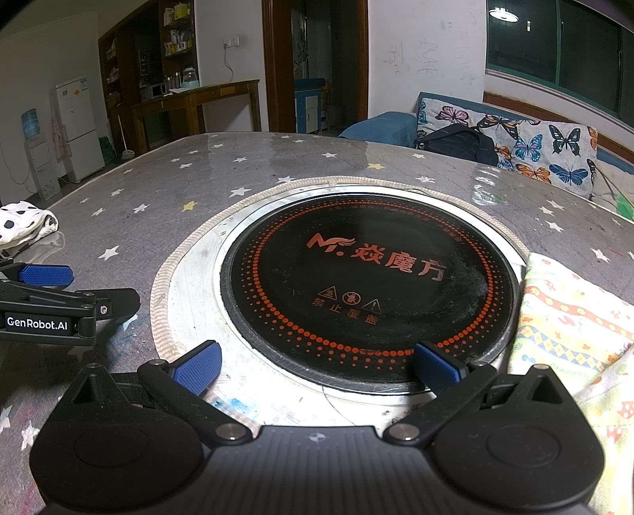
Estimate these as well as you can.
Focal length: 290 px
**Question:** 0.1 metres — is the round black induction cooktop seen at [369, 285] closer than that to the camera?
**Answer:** no

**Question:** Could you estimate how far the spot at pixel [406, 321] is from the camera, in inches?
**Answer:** 6.7 inches

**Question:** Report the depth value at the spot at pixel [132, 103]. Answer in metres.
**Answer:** 2.883 metres

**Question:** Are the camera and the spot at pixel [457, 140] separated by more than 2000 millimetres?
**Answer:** no

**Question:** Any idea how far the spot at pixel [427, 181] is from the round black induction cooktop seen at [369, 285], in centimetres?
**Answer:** 22.6 centimetres

